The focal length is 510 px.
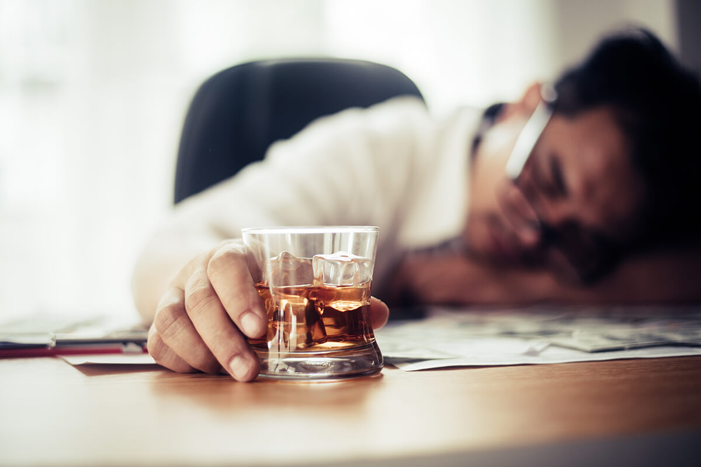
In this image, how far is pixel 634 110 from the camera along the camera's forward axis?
1.20 m

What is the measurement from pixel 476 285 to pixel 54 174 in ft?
5.88

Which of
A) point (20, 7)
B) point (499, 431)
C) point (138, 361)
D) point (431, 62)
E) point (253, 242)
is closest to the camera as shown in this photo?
point (499, 431)

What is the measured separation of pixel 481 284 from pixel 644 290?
0.39 meters

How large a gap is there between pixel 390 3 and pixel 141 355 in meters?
2.29

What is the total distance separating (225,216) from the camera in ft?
2.95

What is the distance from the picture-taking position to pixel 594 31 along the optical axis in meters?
2.43

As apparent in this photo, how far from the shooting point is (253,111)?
1.24m

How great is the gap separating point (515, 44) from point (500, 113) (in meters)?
1.26

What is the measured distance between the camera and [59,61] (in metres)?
2.14

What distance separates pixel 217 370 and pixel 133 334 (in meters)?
0.18

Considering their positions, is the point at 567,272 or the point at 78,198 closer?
the point at 567,272

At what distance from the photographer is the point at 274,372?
1.24ft

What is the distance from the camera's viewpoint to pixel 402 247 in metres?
1.43

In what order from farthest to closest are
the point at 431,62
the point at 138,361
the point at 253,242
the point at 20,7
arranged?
the point at 431,62 > the point at 20,7 > the point at 138,361 > the point at 253,242

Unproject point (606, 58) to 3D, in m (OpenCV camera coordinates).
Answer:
(0.68, -0.46, 1.36)

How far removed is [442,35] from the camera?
249 centimetres

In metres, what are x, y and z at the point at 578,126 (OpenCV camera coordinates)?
(0.54, -0.25, 1.22)

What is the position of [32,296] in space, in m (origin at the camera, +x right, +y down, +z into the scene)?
(-1.31, 0.26, 2.11)

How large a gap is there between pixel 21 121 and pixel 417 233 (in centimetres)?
173

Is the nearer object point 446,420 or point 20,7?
point 446,420

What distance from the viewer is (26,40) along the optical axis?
6.89ft

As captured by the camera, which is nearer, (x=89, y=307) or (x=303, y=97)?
(x=303, y=97)
